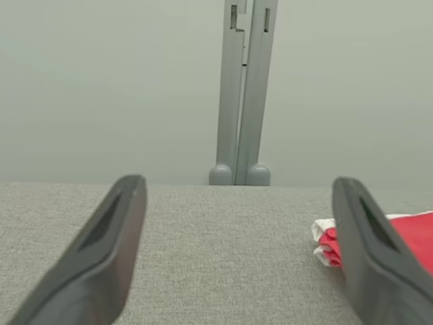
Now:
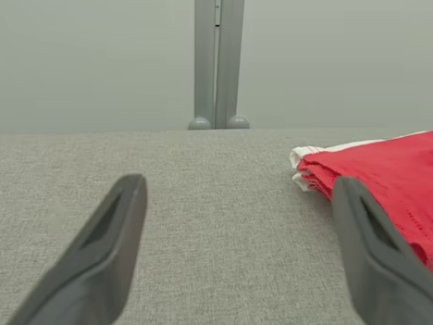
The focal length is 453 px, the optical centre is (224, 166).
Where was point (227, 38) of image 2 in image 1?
[252, 88]
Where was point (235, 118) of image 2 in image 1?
[256, 167]
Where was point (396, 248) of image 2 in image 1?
on the gripper
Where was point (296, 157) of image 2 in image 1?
[318, 230]
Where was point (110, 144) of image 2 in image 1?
hidden
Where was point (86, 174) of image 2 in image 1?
hidden
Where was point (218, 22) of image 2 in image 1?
[244, 73]
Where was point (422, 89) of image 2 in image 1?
out of view
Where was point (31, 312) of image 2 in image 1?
on the gripper
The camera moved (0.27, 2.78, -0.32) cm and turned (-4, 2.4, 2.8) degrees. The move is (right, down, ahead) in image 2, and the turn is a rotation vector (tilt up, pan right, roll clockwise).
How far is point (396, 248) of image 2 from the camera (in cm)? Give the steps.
Match in image 1: it moves with the camera, so can't triangulate
Depth ≈ 8.7 cm
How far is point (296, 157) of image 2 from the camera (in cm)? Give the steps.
Match in image 1: (318, 230)
Lens distortion: small
With the camera's turn undone = (318, 230) rotated by (4, -2.4, -2.8) degrees = (300, 194)
Disparity in y = 194 - 157 = 37 px
Pixels from centre = 194 - 166 = 28 px
Depth = (focal length * move down - pixels from centre * move ahead) / disparity = (453 * 2.78 - 28 * (-0.32)) / 37 = (1259.34 - (-8.96)) / 37 = 1268.3 / 37 = 34.3 cm
